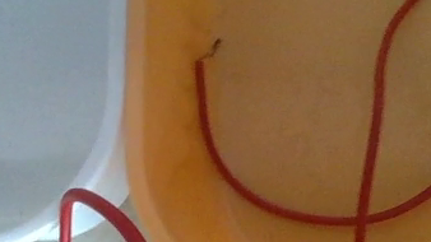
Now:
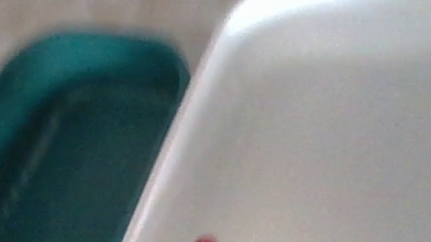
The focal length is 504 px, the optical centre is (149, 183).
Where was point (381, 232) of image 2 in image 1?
out of view
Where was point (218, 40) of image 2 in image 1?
out of view
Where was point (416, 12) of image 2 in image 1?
out of view
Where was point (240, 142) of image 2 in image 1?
out of view
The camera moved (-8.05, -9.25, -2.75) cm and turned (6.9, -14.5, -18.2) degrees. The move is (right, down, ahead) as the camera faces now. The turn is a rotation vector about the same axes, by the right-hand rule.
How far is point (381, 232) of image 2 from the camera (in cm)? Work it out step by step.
In image 1: out of view, so can't triangulate
Depth ≈ 27.5 cm
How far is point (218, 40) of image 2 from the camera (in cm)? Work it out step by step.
In image 1: out of view, so can't triangulate
Depth ≈ 29.5 cm
